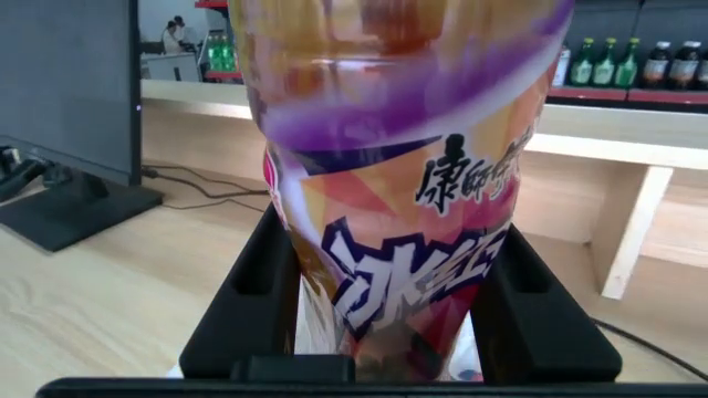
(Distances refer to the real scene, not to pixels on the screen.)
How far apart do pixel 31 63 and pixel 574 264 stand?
754 millimetres

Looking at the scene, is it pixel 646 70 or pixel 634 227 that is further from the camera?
pixel 646 70

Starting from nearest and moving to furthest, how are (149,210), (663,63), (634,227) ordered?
(634,227) → (149,210) → (663,63)

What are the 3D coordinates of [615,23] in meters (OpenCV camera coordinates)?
(1.129, -0.752, 1.541)

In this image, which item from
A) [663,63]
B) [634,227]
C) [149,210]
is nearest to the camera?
[634,227]

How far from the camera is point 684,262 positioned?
0.405 meters

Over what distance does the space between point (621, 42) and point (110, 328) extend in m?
1.976

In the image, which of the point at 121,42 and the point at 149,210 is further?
the point at 149,210

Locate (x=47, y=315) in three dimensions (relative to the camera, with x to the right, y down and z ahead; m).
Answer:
(-0.328, 0.125, 0.393)

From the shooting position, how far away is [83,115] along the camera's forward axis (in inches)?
17.40

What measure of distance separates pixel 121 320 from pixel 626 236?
0.517 m

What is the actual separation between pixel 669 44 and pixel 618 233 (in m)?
1.661

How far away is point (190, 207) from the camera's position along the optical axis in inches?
23.27

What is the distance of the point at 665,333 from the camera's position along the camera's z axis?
327mm

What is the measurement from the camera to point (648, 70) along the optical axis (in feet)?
4.762

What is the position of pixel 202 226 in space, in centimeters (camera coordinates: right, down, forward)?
(-21.9, 3.9, 53.9)

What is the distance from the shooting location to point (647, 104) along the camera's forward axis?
1.515 metres

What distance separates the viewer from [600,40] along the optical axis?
156.5 cm

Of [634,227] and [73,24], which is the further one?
[73,24]

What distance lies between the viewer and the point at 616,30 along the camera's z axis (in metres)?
1.549

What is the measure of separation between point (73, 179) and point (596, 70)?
1.828 m

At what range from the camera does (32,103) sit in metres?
0.520

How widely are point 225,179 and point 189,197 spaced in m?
0.078
